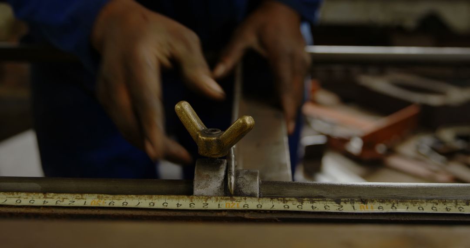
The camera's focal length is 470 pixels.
Q: what depth is the brass wing nut at pixel (212, 135) at
A. 11 cm
B. 6 cm
C. 20 cm
D. 35 cm
A: D.
Q: Checking: how far is the metal clamp at pixel (215, 151) from my camera right now?
A. 35 cm
B. 18 cm
C. 9 cm
A: A.
Q: How far from the camera would you say the point at (214, 198) is?
A. 65 cm
B. 35 cm
C. 220 cm
D. 120 cm
A: B.
Q: How far away from the viewer does the point at (238, 202) sit?
A. 18 cm
B. 35 cm
A: B.
Q: Can you tell if the point at (75, 189) is more than 58 cm away from the camera?
A. Yes
B. No
A: B.
Q: Judge whether the point at (399, 207) lies more than 17 cm away from the camera.
A. No
B. Yes
A: B.
Q: Judging from the image, how far is the point at (214, 198) from the metal clamp at pixel (215, 151)?
A. 14 cm
B. 7 cm
C. 4 cm
A: C.
